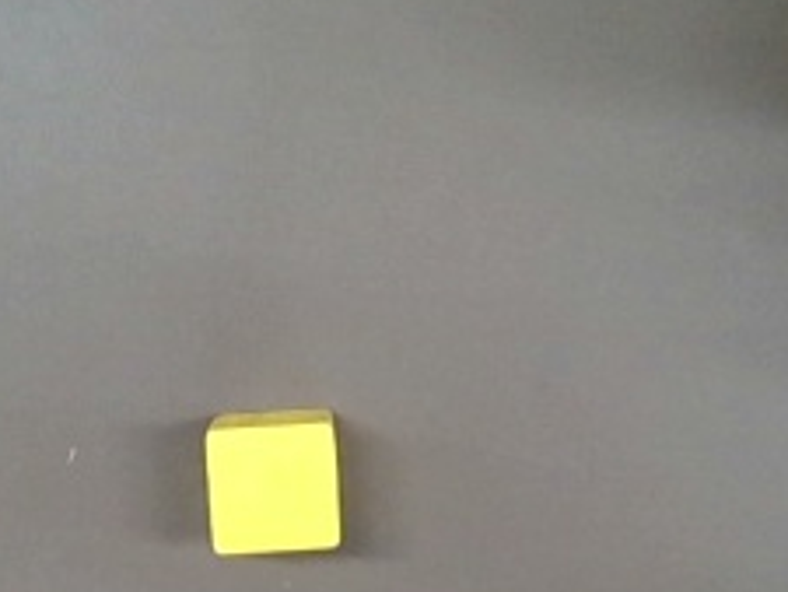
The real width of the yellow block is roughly 49mm.
